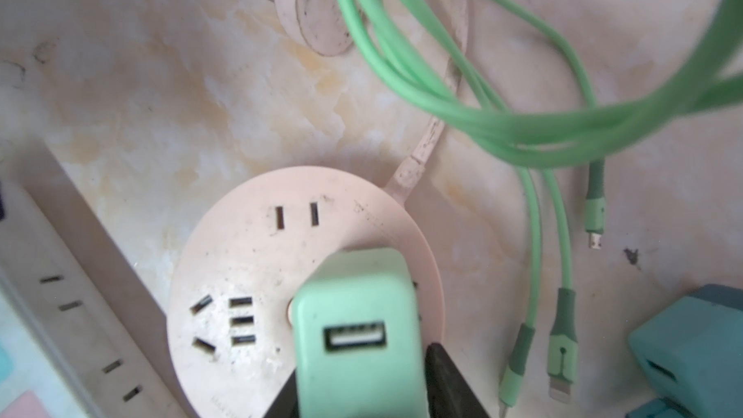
### wrist camera vertical offset from the gripper's centerline to the green charger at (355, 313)
No need to be exact. Answer in a sentence.
In the eye-in-hand camera, the up/down gap between the gripper's aim and the green charger is 4 centimetres up.

